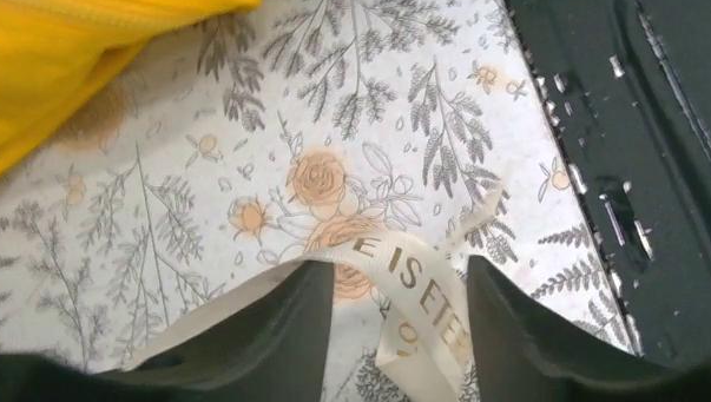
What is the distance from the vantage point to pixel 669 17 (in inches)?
8.97

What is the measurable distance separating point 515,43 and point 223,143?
15.8 cm

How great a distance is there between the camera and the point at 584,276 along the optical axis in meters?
0.210

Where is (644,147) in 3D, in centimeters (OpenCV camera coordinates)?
(13.2, -2.4, 21.7)

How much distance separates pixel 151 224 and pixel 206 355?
20.6cm

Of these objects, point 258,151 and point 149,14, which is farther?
point 258,151

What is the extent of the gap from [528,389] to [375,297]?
0.158 m

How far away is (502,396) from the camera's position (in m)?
0.094

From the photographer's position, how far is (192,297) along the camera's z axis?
252 mm

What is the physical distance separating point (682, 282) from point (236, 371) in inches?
7.87

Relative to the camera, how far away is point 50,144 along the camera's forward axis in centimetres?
29.7

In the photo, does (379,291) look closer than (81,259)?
Yes

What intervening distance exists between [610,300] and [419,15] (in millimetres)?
170

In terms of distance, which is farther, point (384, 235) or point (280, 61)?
point (280, 61)

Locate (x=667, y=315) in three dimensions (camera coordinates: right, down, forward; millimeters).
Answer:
(129, 47, 196)

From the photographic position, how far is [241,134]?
0.887 ft

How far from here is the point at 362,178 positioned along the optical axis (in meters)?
0.247

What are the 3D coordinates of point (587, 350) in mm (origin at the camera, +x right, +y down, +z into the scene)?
(37, 24, 77)

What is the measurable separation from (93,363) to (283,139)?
0.140 metres

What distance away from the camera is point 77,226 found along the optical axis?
0.278 metres

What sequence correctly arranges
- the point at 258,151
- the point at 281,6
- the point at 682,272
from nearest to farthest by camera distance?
the point at 682,272 < the point at 258,151 < the point at 281,6

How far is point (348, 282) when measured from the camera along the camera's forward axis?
0.770 feet

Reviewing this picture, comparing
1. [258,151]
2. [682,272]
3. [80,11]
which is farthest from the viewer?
[258,151]
